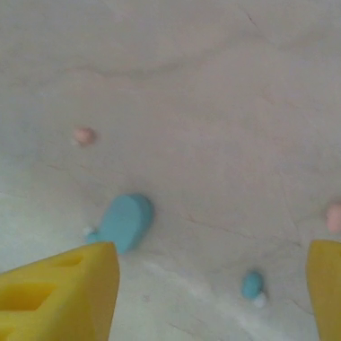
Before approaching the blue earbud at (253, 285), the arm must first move 0.037 m to the right and 0.170 m down.
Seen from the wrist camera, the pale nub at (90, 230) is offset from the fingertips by 0.124 m to the left.
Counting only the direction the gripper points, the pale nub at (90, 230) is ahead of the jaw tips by 0.215 m.
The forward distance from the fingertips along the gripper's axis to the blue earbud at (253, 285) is 0.132 m.
